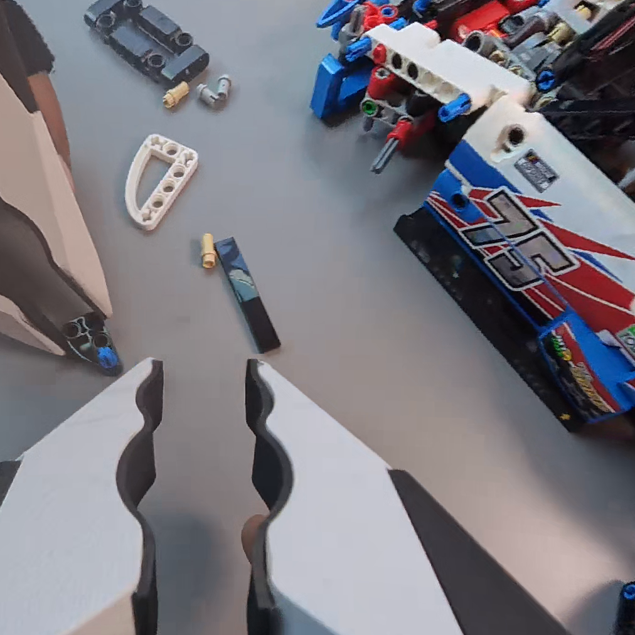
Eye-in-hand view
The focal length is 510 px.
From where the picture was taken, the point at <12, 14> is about 0.16 metres away.
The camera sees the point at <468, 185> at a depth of 0.19 metres.
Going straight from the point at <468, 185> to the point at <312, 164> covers 0.06 metres.
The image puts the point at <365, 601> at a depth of 0.07 metres.
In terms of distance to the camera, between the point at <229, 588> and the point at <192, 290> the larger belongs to the point at <192, 290>.
